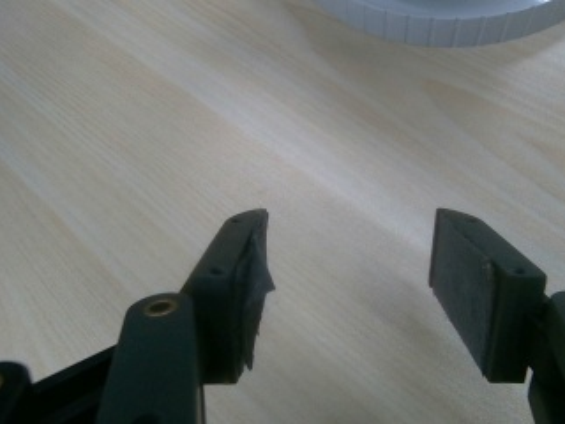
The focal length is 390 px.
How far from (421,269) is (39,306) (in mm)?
151

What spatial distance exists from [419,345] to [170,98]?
0.504 feet

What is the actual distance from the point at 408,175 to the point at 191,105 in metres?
0.105

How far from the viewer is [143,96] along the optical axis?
192mm

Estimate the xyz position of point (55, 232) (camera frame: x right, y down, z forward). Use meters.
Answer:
(-0.097, 0.009, 0.174)

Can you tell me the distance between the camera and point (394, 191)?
14.9 cm

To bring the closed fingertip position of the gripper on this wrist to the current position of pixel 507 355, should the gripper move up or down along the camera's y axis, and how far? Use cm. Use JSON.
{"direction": "down", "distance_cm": 2.2}

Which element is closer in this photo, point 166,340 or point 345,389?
point 166,340

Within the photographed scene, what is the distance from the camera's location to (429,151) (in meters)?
0.152

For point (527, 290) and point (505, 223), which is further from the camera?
point (505, 223)

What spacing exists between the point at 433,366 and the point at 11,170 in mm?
204

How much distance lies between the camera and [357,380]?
12.7 cm

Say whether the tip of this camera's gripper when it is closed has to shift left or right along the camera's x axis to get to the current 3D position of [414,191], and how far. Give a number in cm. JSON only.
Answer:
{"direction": "right", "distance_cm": 3.3}

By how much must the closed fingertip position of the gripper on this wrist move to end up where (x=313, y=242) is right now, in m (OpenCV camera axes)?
(-0.006, 0.005, 0.037)

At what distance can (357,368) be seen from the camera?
0.129 metres

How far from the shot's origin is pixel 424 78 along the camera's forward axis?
0.164 m

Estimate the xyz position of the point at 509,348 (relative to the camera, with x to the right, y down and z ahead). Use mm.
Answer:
(44, 26, 70)

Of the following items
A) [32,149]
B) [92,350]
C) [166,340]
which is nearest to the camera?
[166,340]

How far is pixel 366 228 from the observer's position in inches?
5.74

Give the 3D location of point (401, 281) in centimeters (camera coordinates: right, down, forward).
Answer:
(4.3, 2.5, 13.6)

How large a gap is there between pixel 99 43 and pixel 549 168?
0.224 meters

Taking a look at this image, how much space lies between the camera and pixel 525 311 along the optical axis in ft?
0.221

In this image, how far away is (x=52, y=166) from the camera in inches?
7.40

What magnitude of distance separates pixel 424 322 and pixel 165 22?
0.633 ft

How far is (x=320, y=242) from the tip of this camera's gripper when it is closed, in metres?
0.037

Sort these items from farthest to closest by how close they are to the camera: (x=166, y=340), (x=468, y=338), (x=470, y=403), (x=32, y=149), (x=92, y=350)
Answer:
(x=32, y=149)
(x=92, y=350)
(x=470, y=403)
(x=468, y=338)
(x=166, y=340)
